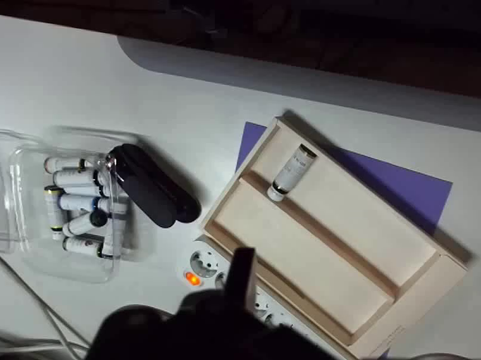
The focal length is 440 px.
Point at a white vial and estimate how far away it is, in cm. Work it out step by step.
Position in the image: (295, 169)
Edges: (271, 200), (309, 149)
Size in the image = sqrt((309 - 271)^2 + (200 - 149)^2) = 64 px
True size ≈ 7.9 cm
Distance = focal length * true size / size in the image = 440 * 7.9 / 64 = 54.3 cm
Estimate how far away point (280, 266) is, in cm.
58.1
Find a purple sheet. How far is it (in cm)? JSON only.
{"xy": [405, 185], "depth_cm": 51.3}
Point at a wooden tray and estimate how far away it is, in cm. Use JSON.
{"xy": [411, 301], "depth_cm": 53.2}
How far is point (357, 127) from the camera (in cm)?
50.8
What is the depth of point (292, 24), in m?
1.272
